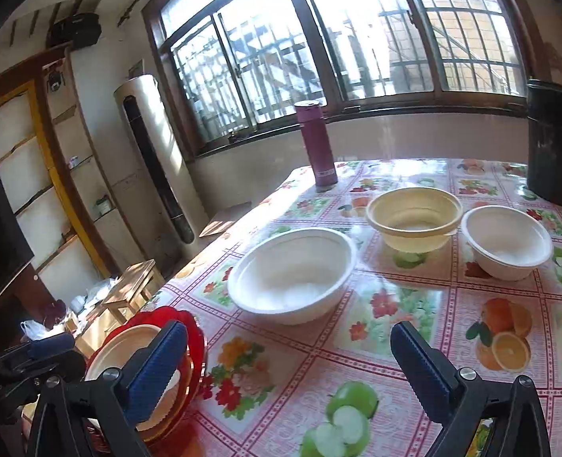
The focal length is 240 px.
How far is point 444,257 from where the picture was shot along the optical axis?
0.265m

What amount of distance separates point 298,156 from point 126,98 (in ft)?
4.724

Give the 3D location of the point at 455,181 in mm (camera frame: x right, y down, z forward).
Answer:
(388, -116, 440)

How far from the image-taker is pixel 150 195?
6.478ft

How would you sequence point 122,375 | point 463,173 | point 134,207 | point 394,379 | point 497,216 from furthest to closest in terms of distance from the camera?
point 134,207, point 463,173, point 497,216, point 394,379, point 122,375

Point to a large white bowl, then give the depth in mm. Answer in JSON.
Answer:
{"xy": [294, 272], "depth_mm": 331}

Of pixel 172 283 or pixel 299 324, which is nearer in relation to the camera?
pixel 299 324

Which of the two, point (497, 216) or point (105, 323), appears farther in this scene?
point (105, 323)

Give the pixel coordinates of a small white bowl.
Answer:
[506, 242]

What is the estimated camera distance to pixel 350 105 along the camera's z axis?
1301 mm

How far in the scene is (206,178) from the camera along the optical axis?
206.3 centimetres

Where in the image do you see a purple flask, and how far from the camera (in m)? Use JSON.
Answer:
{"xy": [317, 145], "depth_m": 0.582}

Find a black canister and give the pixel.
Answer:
(551, 141)

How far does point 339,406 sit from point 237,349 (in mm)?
134

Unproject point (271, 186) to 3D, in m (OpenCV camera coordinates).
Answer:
(-0.070, -0.312, 1.780)

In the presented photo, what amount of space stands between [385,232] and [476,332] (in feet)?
0.535

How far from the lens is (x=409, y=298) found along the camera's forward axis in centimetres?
23.5

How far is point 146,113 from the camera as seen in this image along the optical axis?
1.538 meters

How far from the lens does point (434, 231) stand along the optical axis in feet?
0.800

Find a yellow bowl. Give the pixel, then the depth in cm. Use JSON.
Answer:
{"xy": [415, 216], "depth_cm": 35.8}

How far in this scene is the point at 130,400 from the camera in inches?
2.06

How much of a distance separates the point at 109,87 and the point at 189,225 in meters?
1.505
